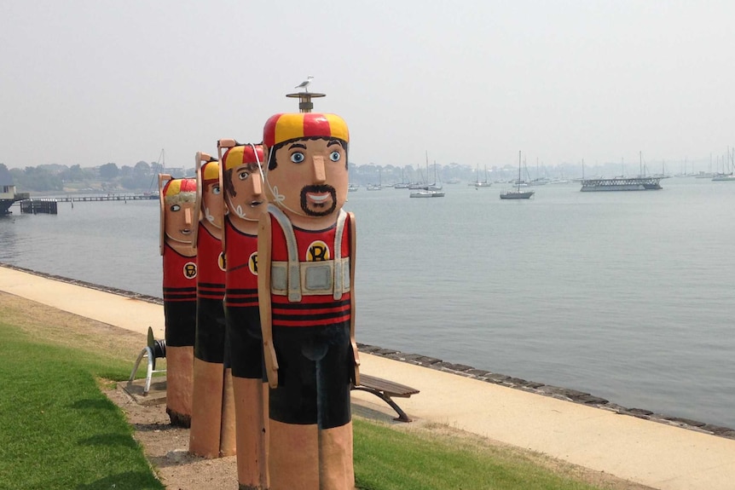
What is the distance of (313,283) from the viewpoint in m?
6.55

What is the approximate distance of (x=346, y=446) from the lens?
6605mm

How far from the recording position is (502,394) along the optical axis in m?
16.9

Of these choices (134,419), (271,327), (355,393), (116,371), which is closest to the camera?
(271,327)

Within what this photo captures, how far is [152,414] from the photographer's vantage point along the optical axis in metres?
10.8

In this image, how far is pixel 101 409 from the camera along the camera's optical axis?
380 inches

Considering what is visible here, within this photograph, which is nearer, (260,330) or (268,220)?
(268,220)

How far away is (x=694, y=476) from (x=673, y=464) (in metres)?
0.68

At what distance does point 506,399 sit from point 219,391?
29.5 ft

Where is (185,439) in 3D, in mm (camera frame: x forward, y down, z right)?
(9578, 2327, -2179)

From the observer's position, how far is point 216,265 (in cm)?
909

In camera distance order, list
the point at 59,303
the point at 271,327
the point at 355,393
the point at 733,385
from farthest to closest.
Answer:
the point at 59,303, the point at 733,385, the point at 355,393, the point at 271,327

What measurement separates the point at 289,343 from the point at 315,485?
3.80ft

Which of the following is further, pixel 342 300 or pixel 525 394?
pixel 525 394

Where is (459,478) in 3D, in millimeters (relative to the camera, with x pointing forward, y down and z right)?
(9211, 2690, 1055)

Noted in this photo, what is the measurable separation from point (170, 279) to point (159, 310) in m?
17.6

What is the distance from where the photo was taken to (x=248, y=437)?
24.9 feet

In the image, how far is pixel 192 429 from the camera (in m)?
8.81

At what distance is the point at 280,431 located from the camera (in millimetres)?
6527

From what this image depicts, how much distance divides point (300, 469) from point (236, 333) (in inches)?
75.8

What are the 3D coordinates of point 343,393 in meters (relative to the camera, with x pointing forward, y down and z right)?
(6.64, 1.23, -0.20)

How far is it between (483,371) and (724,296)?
54.7ft

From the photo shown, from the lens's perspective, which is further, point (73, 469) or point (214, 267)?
point (214, 267)
